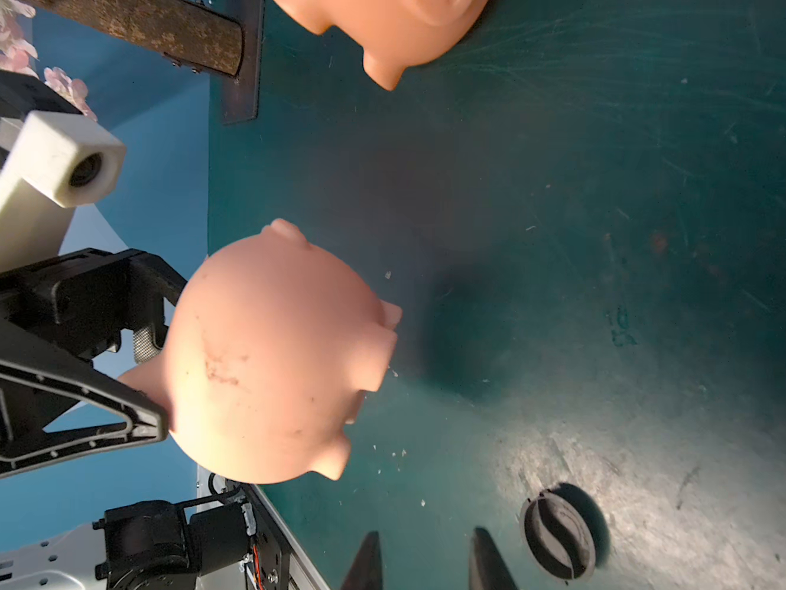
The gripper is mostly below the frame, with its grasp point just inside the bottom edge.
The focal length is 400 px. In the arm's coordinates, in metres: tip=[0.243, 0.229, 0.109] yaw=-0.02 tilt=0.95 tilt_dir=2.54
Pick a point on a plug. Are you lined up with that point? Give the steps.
Plug: pixel (561, 532)
Going straight down, the gripper lands at: (609, 467)
Error right in the picture ~ -0.019 m
Error up in the picture ~ -0.031 m
Picture right, in the arm's axes = (cos(yaw), sin(yaw)) = (cos(-0.02), sin(-0.02)) = (1.000, -0.020)
Picture up, in the arm's axes = (-sin(yaw), cos(yaw)) = (0.020, 1.000)
Move = error right * picture right + error up * picture up = -0.019 * (1.000, -0.020) + (-0.031) * (0.020, 1.000) = (-0.020, -0.031) m
Goal = tip + move = (0.243, 0.229) + (-0.020, -0.031) = (0.223, 0.198) m
Distance to move = sqrt((-0.020)**2 + (-0.031)**2) = 0.037 m
Lined up (within 0.02 m)? 0.037 >= 0.02, so no
